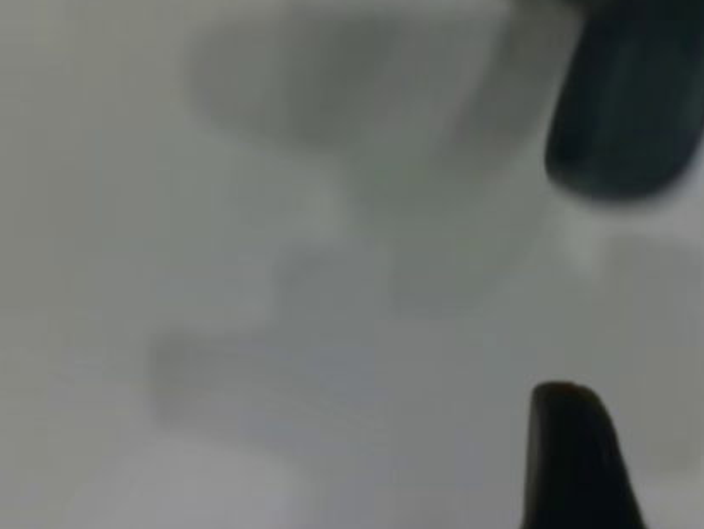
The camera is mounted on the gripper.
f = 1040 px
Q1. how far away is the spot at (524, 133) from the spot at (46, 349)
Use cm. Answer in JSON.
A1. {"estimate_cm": 13.8}

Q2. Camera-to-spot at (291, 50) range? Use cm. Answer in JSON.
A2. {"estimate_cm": 26.2}

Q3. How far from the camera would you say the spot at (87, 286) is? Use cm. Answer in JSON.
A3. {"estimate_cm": 27.8}

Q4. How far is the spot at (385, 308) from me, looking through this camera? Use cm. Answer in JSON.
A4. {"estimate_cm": 27.1}

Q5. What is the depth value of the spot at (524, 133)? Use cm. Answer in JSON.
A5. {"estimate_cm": 26.0}

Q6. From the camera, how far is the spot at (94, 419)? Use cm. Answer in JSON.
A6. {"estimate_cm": 28.4}

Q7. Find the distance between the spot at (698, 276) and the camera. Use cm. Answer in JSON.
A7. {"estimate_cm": 26.2}

